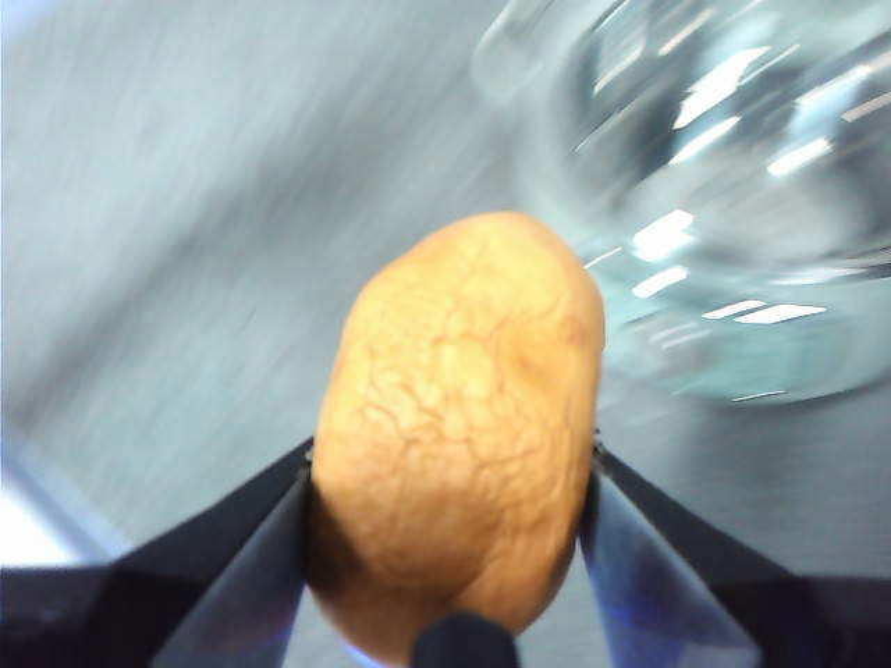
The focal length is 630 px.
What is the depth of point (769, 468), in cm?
33.4
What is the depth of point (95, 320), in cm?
46.8
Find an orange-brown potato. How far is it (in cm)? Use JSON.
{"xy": [453, 455], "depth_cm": 9.2}
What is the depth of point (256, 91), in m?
0.56
